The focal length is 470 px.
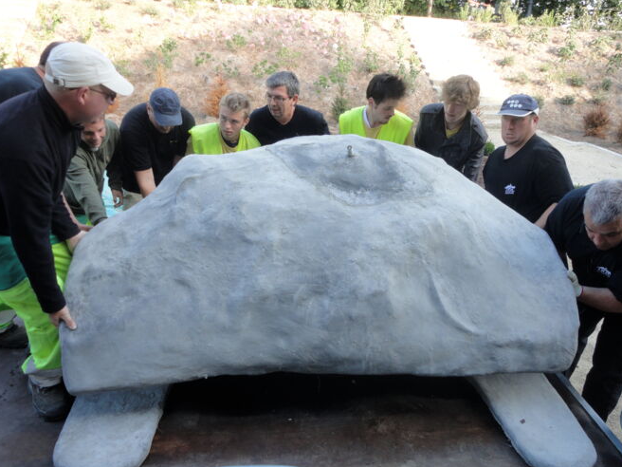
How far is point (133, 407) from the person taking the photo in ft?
5.42

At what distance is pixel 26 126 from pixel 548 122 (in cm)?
995

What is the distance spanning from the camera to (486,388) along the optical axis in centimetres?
175

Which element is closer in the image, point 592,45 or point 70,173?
point 70,173

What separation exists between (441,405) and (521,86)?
33.2 feet

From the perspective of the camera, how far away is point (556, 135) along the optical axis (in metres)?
8.93

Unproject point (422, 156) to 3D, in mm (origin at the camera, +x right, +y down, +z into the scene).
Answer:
(502, -348, 2101)

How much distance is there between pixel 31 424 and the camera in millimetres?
1743

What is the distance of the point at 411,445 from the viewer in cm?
163

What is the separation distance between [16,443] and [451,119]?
266 cm

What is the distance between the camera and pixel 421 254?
1668 mm

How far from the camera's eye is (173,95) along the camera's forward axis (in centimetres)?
279

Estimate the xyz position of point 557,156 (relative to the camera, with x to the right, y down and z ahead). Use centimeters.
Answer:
(132, -41, 248)

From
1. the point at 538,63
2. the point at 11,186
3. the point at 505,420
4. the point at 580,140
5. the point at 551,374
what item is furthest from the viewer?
the point at 538,63

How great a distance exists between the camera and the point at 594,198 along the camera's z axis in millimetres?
1713

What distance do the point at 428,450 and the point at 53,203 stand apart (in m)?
1.49

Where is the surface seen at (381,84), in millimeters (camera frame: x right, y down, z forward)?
(428, -899, 2825)

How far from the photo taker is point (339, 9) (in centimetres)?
1268

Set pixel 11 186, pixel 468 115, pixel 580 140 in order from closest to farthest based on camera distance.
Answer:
pixel 11 186 → pixel 468 115 → pixel 580 140

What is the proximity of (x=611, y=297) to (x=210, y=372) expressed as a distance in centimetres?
157

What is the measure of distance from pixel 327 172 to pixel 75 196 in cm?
132

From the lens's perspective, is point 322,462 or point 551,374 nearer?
point 322,462

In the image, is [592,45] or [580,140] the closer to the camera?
[580,140]
